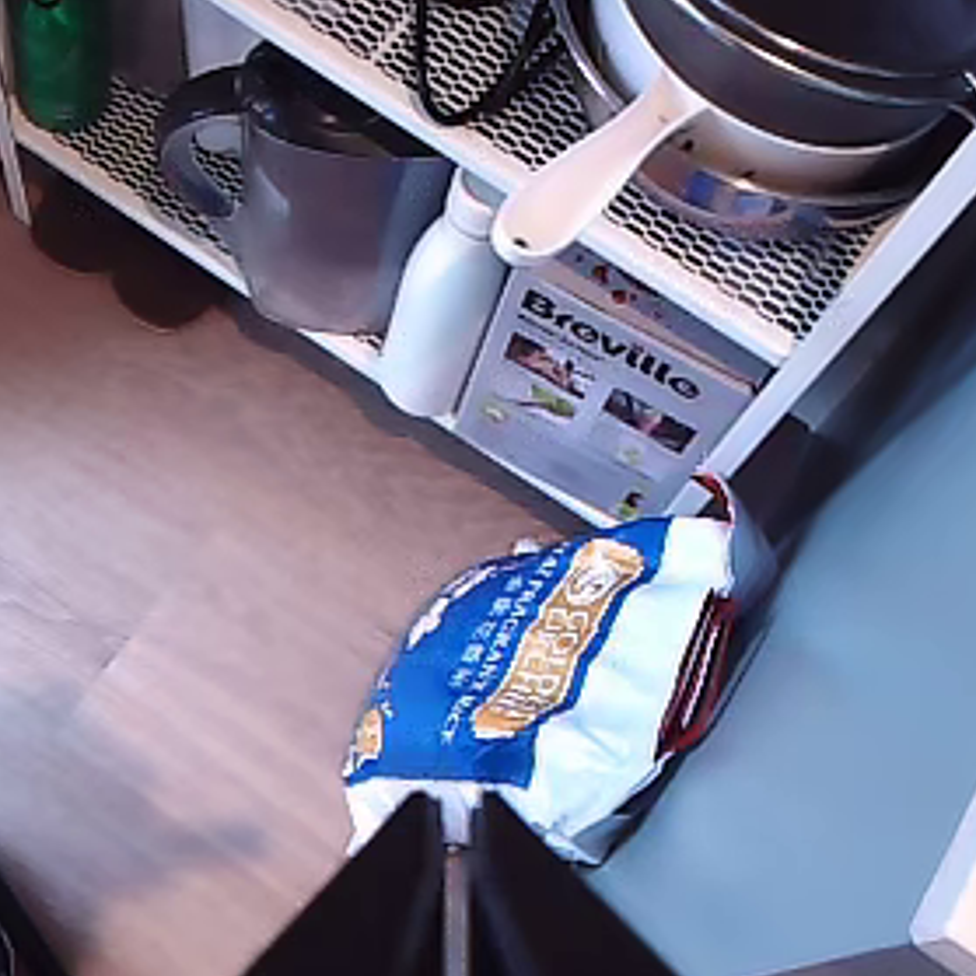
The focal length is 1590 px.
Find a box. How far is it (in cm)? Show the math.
Pixel: (603, 393)
Edge pixels: (490, 323), (706, 453)
Apparent size = sqrt((706 - 490)**2 + (453 - 323)**2) = 252 px
Real size ~ 16.5 cm
Depth = focal length * real size / apparent size = 1590 * 16.5 / 252 = 104.1 cm
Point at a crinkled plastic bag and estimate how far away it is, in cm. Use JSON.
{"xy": [557, 673], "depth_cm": 104.1}
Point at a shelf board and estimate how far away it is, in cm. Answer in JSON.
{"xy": [323, 1], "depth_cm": 91.8}
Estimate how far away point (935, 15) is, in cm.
78.6
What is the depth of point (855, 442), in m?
1.08
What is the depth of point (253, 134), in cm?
101.7
